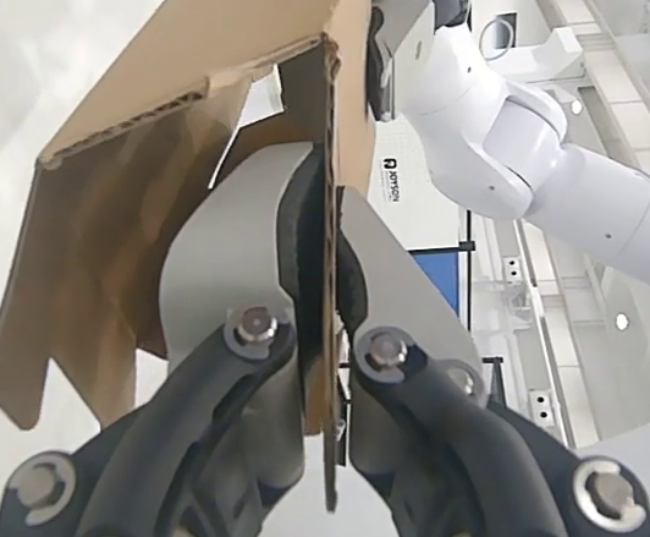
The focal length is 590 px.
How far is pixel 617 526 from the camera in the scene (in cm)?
7.0

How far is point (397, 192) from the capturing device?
3.889 metres

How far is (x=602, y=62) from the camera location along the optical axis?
588.8 cm

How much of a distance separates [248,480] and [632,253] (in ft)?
1.693

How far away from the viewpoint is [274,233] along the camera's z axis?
10.6 cm

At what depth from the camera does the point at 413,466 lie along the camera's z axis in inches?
3.37

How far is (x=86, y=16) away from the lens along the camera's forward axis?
38.9 cm

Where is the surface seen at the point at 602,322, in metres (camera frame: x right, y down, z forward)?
(2.683, 0.519, 5.698)

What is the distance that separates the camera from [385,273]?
10.6 centimetres

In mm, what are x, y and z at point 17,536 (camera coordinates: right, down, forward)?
(-36, 31, 70)

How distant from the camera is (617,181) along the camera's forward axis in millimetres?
507

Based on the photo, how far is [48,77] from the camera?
0.347 meters

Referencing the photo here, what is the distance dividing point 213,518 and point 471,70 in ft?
1.325

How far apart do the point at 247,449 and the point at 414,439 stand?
2.5cm

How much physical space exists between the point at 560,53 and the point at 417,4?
6495 millimetres

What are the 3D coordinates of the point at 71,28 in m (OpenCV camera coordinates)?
(-0.170, -0.159, 0.371)
